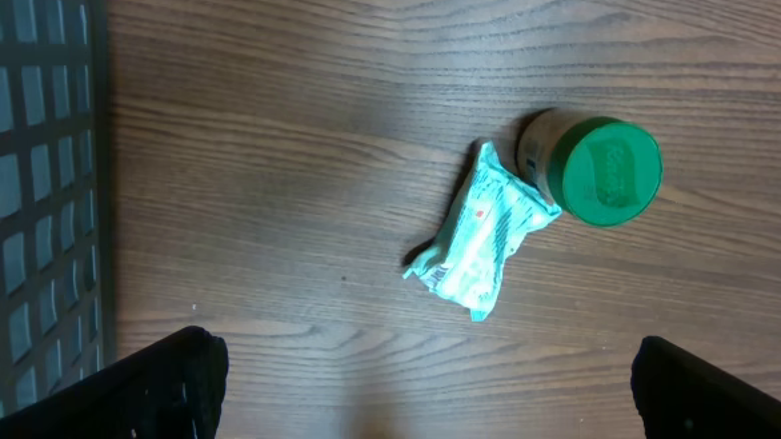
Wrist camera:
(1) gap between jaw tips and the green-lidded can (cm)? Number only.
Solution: 19.4
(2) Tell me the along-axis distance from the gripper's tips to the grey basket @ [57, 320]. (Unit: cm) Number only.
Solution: 10.8
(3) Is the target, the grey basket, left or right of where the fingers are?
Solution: left
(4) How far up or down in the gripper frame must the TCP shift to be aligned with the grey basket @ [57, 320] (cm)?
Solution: down: 8.9
